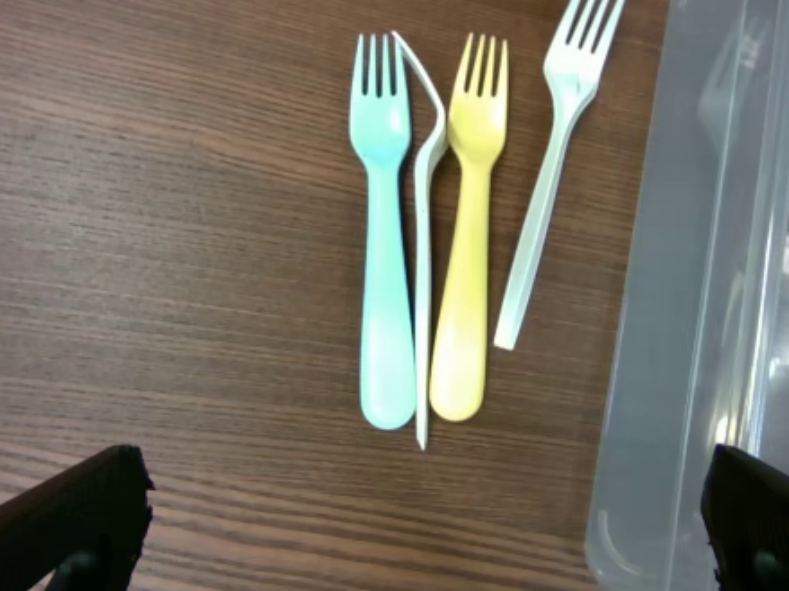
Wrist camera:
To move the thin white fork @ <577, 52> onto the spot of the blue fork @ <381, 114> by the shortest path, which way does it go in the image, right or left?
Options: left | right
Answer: left
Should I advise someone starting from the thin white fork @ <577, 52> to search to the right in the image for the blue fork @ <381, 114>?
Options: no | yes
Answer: no
